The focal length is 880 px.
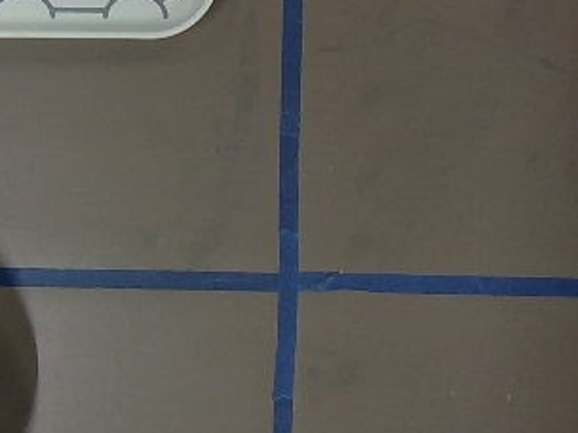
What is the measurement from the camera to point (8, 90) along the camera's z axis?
0.438m

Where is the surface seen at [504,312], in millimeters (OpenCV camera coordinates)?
(112, 50, 461)

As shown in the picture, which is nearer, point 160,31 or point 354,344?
point 160,31

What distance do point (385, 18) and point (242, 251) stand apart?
0.456ft

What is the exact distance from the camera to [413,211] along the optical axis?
0.453 m

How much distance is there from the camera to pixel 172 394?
463 mm

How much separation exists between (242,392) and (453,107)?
184 mm

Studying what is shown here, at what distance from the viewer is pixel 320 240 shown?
17.87 inches

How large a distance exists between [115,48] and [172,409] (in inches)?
7.46

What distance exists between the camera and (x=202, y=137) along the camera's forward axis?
0.445 meters

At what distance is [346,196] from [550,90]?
11.6 cm

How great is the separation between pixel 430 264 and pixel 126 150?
0.548 ft

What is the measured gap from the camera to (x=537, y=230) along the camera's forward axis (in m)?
0.456

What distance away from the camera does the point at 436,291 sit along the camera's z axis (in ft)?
1.506

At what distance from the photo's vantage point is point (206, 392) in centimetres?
46.3

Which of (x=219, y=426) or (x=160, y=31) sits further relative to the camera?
(x=219, y=426)

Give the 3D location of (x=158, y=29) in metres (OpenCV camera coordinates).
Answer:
(-0.065, -0.093, 0.435)

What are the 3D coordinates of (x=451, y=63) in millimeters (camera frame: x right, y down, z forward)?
(82, -77, 443)

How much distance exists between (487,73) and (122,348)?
235mm

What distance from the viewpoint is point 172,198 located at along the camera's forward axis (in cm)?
44.9
